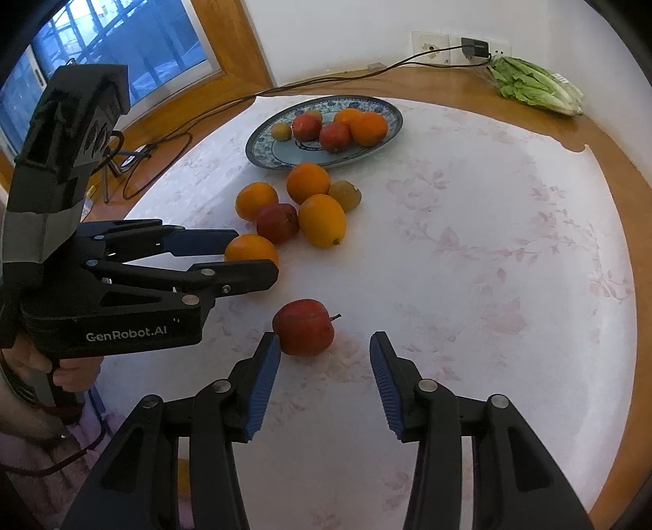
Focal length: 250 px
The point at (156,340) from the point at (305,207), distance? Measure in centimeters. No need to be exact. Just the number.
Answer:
12
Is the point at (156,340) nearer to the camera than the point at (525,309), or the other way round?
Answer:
point at (156,340)
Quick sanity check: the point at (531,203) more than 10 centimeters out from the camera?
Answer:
yep
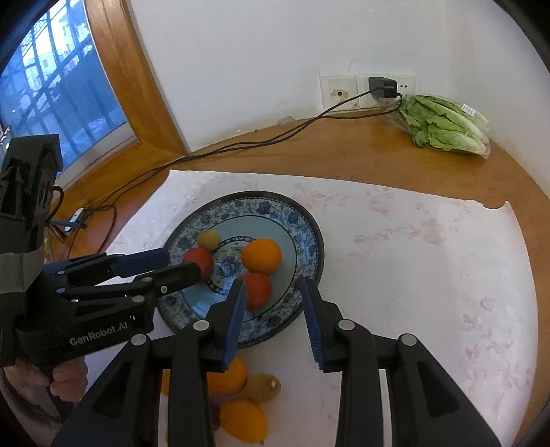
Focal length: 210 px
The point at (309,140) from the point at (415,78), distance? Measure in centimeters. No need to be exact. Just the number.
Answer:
38
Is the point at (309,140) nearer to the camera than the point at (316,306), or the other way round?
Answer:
point at (316,306)
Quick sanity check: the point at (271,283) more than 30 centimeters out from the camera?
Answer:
nope
